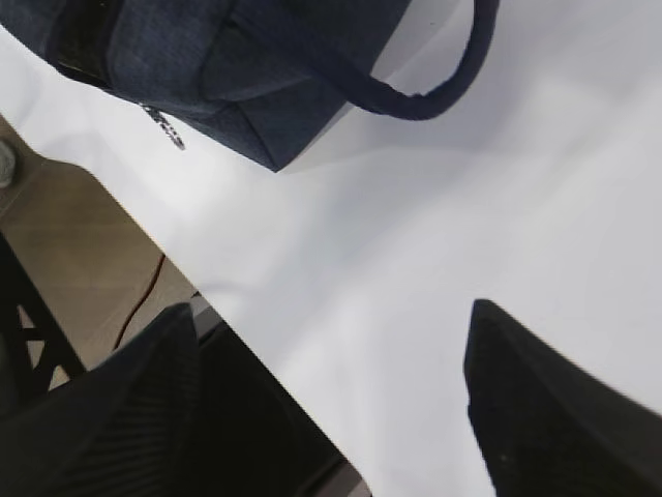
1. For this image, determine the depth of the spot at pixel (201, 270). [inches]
The spot at pixel (201, 270) sits about 15.4 inches away.
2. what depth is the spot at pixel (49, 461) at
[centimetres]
Roughly 6.2 centimetres from the viewpoint.
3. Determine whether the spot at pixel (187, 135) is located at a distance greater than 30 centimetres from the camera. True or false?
true
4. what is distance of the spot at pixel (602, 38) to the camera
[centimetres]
The camera is 32.7 centimetres from the spot at pixel (602, 38).
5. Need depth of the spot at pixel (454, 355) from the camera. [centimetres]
Around 34.3 centimetres.
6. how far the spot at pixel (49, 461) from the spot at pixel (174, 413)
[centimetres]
About 4.2 centimetres.
